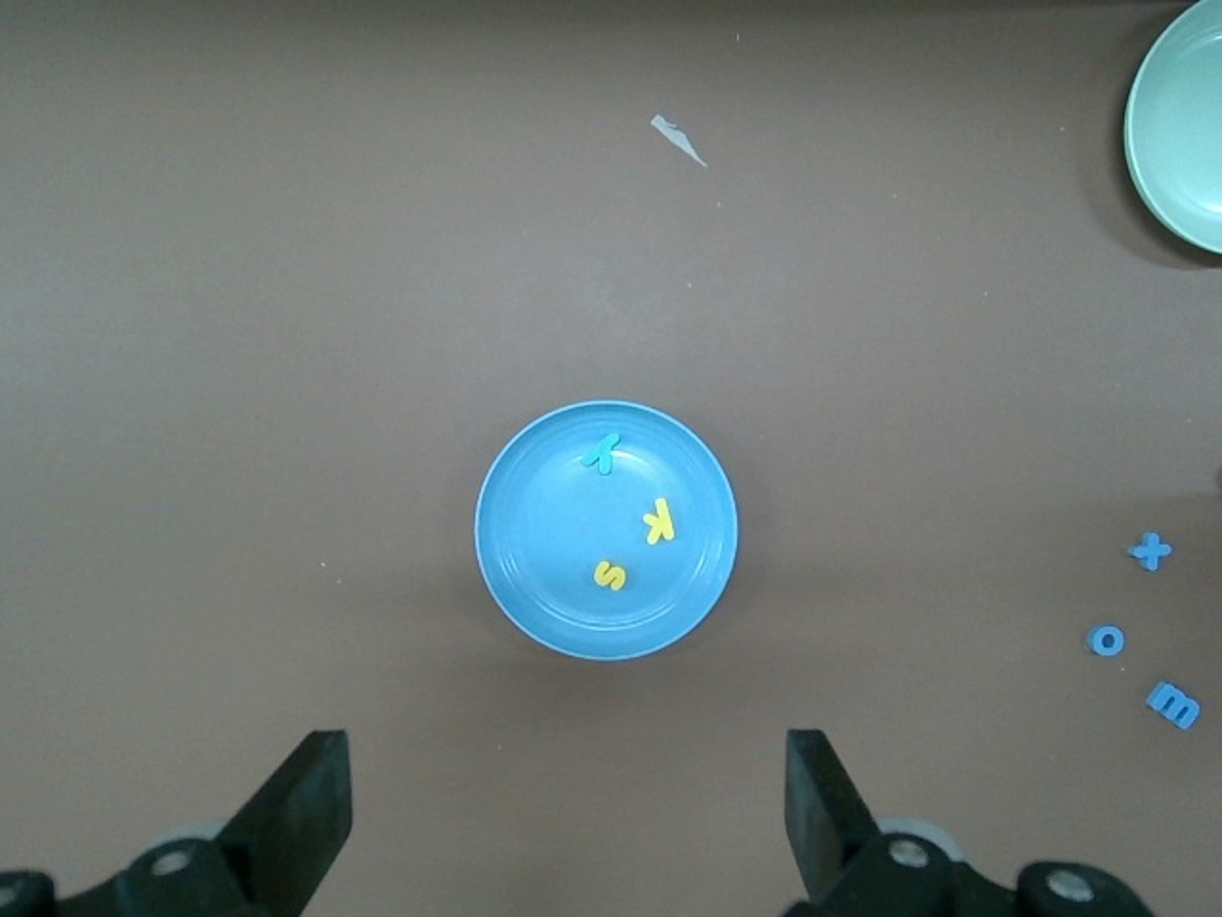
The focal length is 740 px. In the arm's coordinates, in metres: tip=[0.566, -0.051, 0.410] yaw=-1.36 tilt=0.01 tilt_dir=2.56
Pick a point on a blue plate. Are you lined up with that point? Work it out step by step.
Blue plate: at (604, 511)
Going straight down, the gripper lands at: (608, 496)
Offset right in the picture ≈ -0.003 m
Offset up in the picture ≈ -0.012 m
Picture right, in the arm's axes = (cos(yaw), sin(yaw)) = (cos(-1.36), sin(-1.36)) = (0.209, -0.978)
Picture up, in the arm's axes = (-sin(yaw), cos(yaw)) = (0.978, 0.209)
Move = offset right × picture right + offset up × picture up = -0.003 × (0.209, -0.978) + (-0.012) × (0.978, 0.209) = (-0.012, 0.000) m
Goal = tip + move = (0.566, -0.051) + (-0.012, 0.000) = (0.554, -0.051) m
Distance to move = √((-0.012)² + 0.000²) = 0.012 m
Lined up (within 0.02 m)? 0.012 < 0.02, so yes
